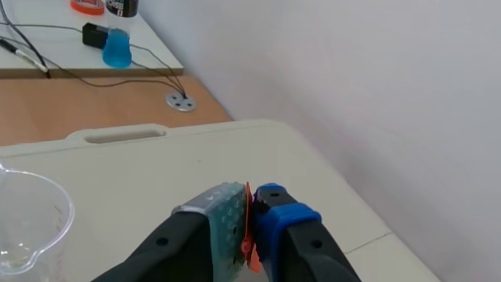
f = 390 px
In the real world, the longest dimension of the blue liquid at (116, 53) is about 8.8 cm.
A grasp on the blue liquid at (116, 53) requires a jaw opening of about 5.8 cm.
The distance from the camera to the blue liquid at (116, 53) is 94.9 cm.
